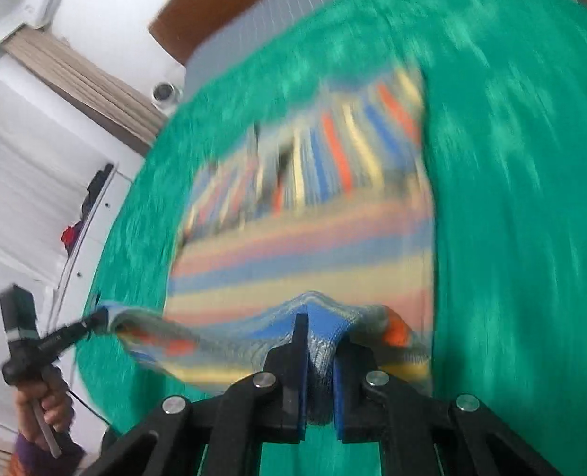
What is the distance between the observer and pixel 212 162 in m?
0.503

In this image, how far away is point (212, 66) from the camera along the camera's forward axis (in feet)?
4.044

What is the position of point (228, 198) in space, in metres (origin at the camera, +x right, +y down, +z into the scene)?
(-0.086, -0.052, 0.372)

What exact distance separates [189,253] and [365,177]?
0.818ft

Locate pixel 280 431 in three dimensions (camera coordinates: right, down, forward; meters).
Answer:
(-0.004, 0.048, 0.061)

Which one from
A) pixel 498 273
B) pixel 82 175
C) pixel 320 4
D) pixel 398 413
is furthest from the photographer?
pixel 82 175

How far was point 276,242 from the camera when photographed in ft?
0.897

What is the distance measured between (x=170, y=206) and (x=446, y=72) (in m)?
0.548

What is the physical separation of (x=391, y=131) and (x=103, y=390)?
0.680 metres

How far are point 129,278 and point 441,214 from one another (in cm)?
61.3

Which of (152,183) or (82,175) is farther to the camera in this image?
(82,175)

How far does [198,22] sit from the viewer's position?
4.551 ft

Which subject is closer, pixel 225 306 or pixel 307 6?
pixel 225 306

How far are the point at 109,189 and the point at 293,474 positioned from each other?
2414 millimetres

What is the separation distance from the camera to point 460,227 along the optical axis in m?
0.172

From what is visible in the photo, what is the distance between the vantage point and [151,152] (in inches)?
46.48

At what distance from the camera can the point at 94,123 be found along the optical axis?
188.9 cm

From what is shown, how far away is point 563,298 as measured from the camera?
0.339 ft

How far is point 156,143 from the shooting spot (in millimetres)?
1205

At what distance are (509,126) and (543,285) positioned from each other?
0.132 meters

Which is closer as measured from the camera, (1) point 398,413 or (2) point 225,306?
(1) point 398,413

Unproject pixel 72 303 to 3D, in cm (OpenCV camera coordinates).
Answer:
(-157.0, 44.0, 157.4)

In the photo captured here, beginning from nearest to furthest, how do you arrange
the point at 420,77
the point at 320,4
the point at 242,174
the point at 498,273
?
the point at 498,273 → the point at 420,77 → the point at 242,174 → the point at 320,4
